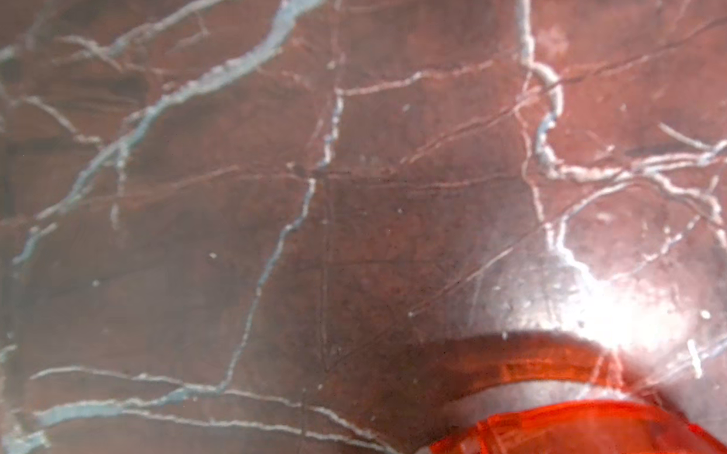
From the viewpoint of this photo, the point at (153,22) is 8.3cm away.
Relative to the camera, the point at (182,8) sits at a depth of 8.2cm.
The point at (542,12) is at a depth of 7.3cm.
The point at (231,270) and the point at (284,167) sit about 2.5cm from each other.
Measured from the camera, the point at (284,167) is 8.4cm away.
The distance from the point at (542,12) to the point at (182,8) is 6.8cm.
